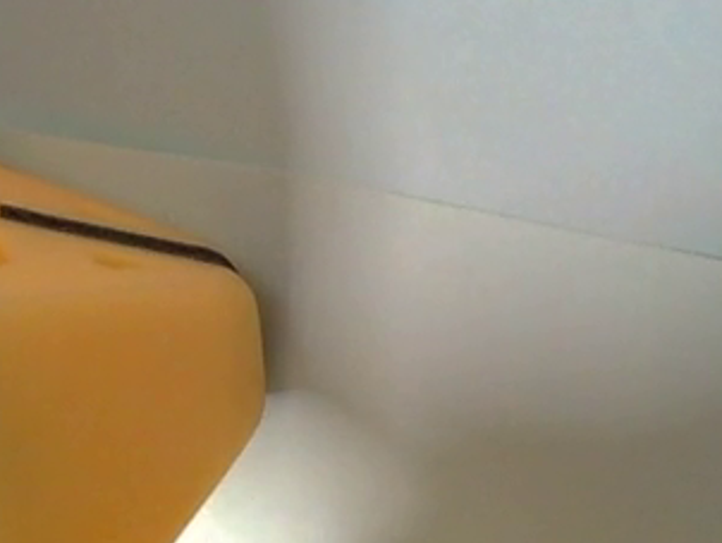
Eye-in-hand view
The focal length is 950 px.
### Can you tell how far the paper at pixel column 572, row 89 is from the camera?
From the lens, the paper at pixel column 572, row 89 is about 7.5 cm away.

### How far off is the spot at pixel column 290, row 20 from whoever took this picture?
From the lens, the spot at pixel column 290, row 20 is about 8.5 cm away.

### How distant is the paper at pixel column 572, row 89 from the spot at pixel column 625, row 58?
From the spot at pixel column 625, row 58 to the paper at pixel column 572, row 89 it is 0.4 cm.

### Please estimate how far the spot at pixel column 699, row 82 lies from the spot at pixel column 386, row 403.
In the real scene, the spot at pixel column 699, row 82 and the spot at pixel column 386, row 403 are separated by 3.7 cm, point to point.

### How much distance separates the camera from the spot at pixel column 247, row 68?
The spot at pixel column 247, row 68 sits 8.7 cm from the camera.

